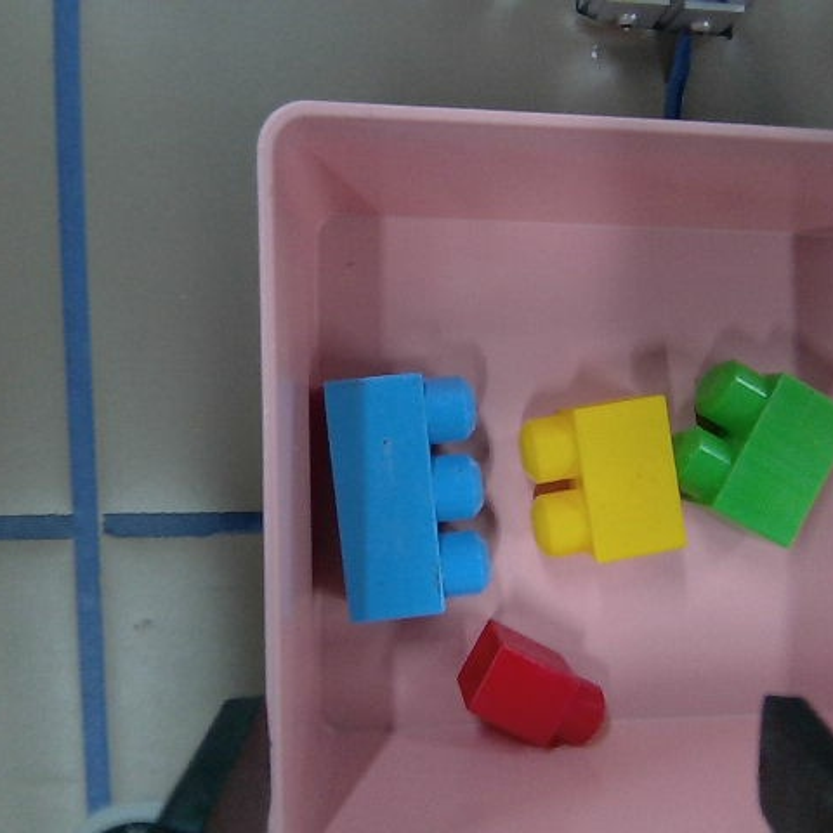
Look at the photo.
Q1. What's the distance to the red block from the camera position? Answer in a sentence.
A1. Relative to the camera, the red block sits at a depth of 32.3 centimeters.

